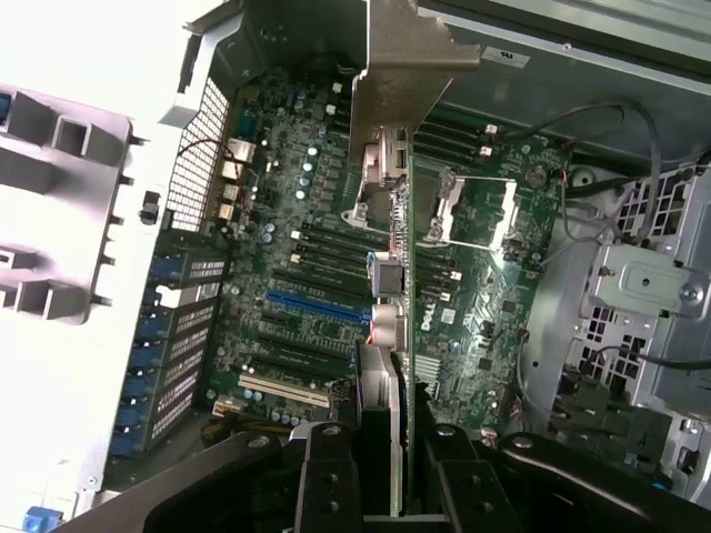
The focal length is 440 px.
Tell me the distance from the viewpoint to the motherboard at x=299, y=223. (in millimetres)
407 millimetres.
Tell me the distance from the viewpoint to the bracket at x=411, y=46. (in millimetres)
96 millimetres.
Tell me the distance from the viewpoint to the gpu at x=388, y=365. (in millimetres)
133 millimetres.
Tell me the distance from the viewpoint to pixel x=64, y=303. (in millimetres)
400 millimetres.
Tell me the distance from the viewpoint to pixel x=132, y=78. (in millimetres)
420 millimetres.
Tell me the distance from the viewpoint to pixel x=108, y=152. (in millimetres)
408 millimetres.
